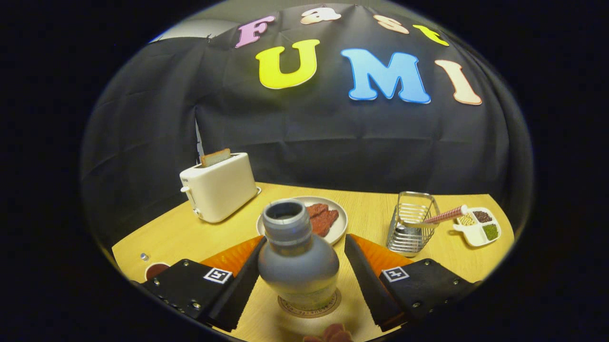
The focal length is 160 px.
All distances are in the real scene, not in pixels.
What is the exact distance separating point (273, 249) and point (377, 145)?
52.1 centimetres

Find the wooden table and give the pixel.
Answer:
(371, 213)

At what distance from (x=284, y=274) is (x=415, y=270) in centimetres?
8.7

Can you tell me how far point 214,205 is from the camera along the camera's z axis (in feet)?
1.195

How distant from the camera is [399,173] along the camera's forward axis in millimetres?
508

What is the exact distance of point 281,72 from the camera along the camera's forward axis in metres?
0.491

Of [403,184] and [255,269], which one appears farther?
[403,184]

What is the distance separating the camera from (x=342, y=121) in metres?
0.509

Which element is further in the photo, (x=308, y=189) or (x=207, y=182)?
(x=308, y=189)

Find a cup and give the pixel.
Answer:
(155, 270)

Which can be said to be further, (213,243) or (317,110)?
(317,110)

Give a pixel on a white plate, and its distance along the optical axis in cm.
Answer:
(338, 226), 32.2 cm

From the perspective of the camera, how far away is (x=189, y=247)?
0.850 feet

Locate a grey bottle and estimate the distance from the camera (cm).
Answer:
(298, 259), 9.0 cm

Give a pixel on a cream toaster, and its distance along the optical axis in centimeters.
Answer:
(219,188), 37.0 centimeters

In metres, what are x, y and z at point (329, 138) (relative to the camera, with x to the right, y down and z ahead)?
(0.073, -0.158, 0.545)

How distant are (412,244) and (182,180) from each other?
1.826ft

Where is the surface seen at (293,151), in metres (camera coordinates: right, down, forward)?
(-0.058, -0.114, 0.603)

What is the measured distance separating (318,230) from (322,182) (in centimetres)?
32.9

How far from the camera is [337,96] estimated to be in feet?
1.574

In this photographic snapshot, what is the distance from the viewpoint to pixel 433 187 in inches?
18.73

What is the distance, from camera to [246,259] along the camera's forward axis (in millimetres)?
97

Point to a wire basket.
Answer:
(411, 223)
